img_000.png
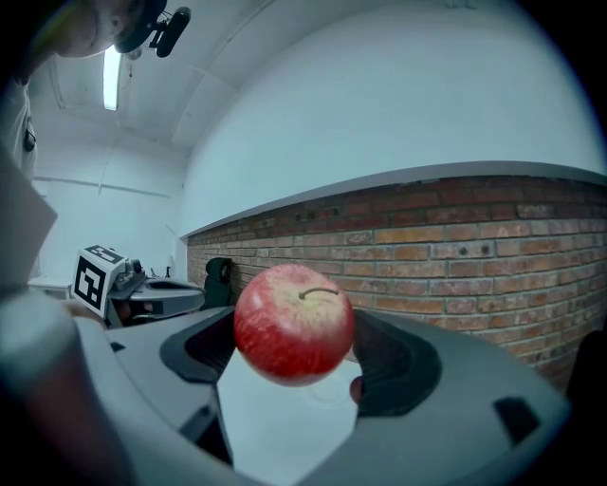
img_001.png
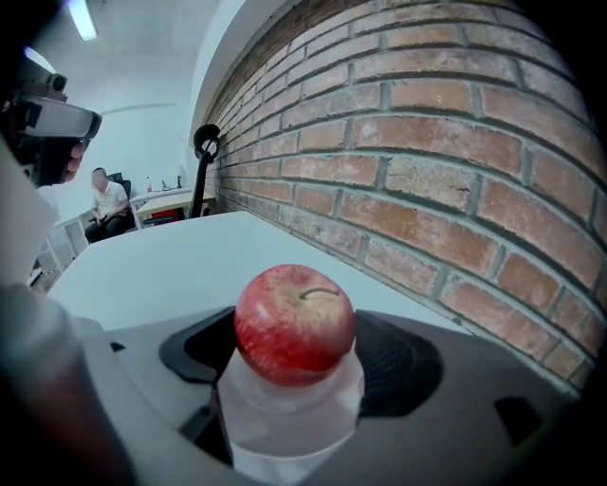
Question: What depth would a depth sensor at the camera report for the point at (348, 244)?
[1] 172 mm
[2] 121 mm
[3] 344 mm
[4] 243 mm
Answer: [4]

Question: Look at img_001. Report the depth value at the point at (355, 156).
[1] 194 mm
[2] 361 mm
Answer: [1]

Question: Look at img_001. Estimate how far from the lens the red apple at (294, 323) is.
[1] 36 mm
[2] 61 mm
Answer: [2]

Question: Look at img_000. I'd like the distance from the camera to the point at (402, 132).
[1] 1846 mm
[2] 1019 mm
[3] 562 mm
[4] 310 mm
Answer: [4]

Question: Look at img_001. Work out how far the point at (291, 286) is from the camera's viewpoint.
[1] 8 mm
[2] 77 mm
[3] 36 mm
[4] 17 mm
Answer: [2]

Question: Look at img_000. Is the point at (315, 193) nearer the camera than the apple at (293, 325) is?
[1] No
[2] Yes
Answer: [1]

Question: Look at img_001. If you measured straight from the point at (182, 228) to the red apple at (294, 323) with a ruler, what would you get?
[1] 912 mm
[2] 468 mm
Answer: [2]

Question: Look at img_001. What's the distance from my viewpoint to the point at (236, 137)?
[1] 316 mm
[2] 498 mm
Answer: [2]

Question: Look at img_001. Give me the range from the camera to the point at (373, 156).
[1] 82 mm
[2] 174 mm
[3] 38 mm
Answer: [2]

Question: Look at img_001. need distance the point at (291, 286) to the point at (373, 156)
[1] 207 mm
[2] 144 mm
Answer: [1]

